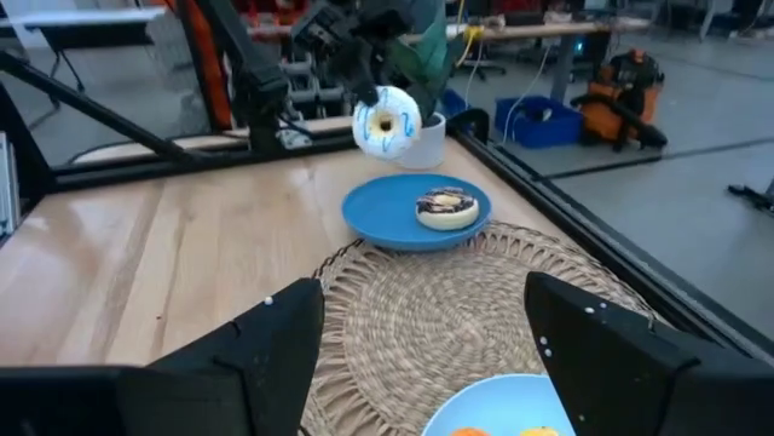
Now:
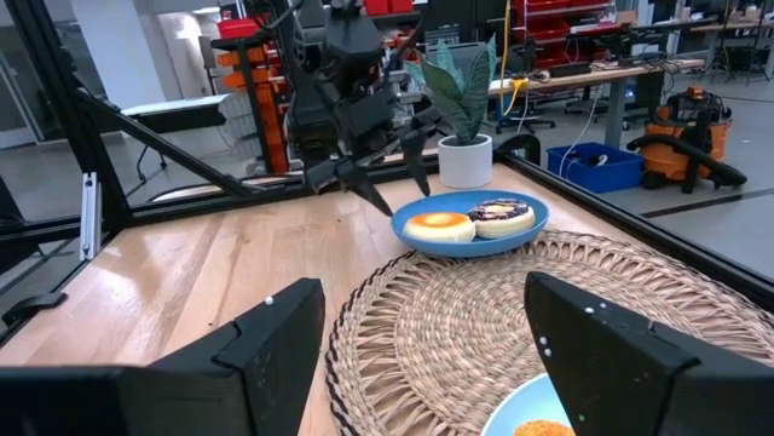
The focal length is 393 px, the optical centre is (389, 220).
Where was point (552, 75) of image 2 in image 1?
[507, 23]
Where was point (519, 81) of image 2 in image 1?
[475, 29]
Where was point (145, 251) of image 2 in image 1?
[76, 226]
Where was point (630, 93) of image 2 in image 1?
[579, 46]
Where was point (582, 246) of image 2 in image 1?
[517, 240]
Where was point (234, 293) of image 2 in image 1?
[181, 282]
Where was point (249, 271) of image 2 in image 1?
[196, 256]
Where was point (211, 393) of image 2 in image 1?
on the gripper
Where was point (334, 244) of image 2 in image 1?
[283, 225]
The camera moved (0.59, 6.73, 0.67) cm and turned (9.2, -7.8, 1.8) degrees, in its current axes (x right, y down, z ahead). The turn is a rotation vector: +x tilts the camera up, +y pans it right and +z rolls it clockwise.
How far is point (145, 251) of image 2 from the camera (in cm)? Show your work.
In image 1: (76, 226)
Lens distortion: small
With the camera's turn undone = (76, 226) rotated by (-9.2, 7.8, -1.8) degrees = (152, 295)
Parallax in y = 295 - 251 = 44 px
Pixels from centre = 295 - 220 = 75 px
Depth = (focal length · move down - pixels from centre · move ahead) / parallax = (393 · 6.73 - 75 · 0.67) / 44 = (2644.89 - 50.25) / 44 = 2594.64 / 44 = 59.0 cm
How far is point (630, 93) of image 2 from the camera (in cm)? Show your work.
In image 1: (579, 46)
Lens distortion: small
With the camera's turn undone = (579, 46) rotated by (-9.2, 7.8, -1.8) degrees = (631, 100)
Parallax in y = 100 - 93 = 7 px, too small to triangulate
Depth ≈ 379.2 cm
